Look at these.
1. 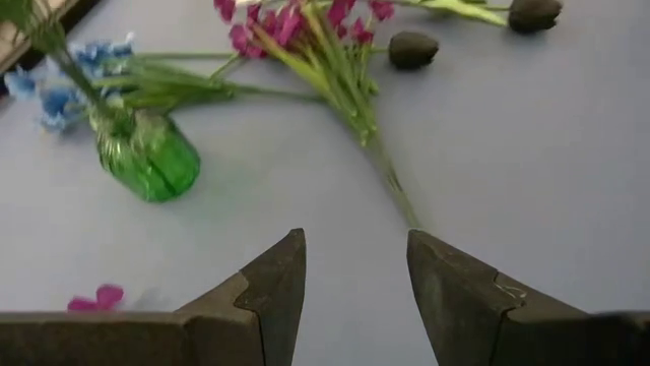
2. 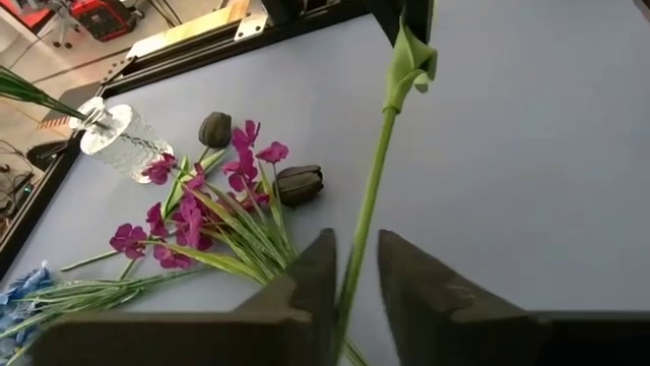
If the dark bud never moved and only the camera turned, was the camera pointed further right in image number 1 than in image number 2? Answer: No
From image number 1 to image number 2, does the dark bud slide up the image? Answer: No
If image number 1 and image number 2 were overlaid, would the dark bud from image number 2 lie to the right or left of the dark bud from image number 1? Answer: Left
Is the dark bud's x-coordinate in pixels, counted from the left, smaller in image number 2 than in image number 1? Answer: Yes
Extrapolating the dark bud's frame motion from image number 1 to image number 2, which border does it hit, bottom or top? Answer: Bottom
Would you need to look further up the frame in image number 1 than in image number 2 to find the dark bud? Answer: Yes
